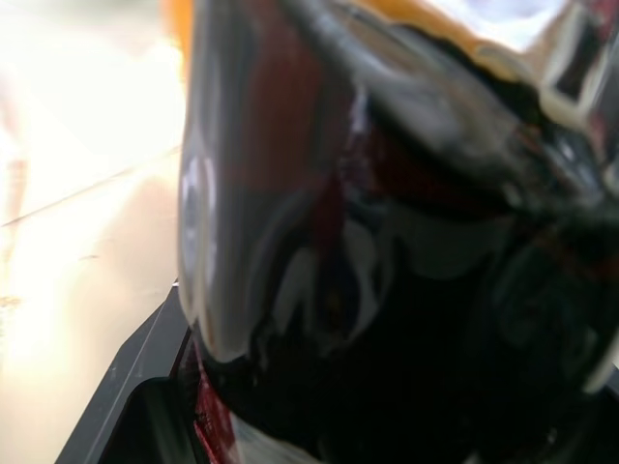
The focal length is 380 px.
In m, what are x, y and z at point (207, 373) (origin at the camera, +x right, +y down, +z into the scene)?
(-0.017, 0.023, 0.064)

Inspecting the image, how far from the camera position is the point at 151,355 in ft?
0.21

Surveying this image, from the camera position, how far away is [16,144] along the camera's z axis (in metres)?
0.23

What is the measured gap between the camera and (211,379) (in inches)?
2.49

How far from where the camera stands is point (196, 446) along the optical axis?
61 mm

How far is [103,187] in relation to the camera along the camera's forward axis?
22.0 cm

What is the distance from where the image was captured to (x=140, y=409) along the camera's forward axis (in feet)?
0.21

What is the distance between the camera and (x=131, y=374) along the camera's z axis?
0.06m

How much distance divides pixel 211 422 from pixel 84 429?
19 millimetres

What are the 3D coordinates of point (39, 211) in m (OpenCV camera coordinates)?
(-0.146, -0.012, 0.205)

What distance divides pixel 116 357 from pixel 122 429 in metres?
0.01

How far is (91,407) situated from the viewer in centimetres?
6.1

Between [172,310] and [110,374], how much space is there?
1.5 centimetres

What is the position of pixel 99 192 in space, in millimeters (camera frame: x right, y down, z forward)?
(-120, -23, 217)

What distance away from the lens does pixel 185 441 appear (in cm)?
6.0
